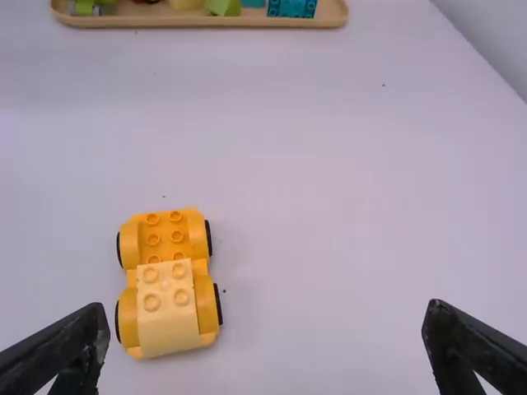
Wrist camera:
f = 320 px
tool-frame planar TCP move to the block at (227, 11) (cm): left 4.9 and up 11.1
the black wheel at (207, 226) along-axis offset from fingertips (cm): 12.6
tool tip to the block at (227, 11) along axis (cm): 39.3
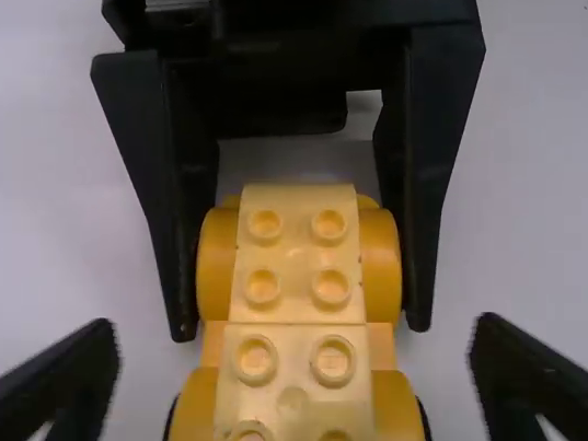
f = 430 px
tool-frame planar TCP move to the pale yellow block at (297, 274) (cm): right 0.1 and up 0.8
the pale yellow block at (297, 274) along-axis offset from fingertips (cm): 1.3
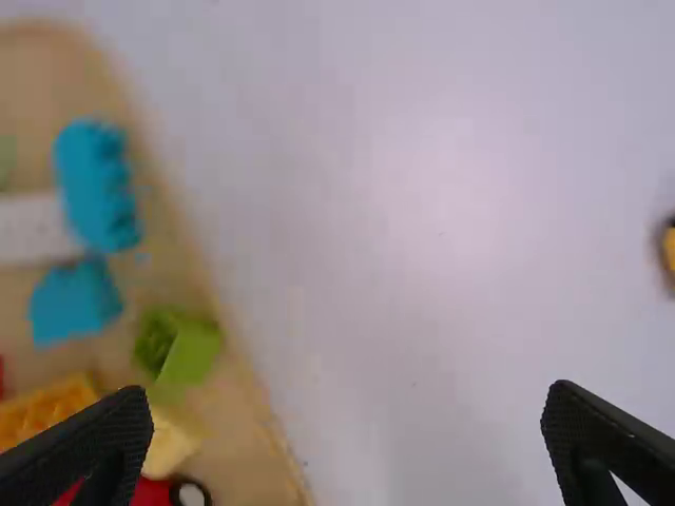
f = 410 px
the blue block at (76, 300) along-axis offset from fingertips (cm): 10.4
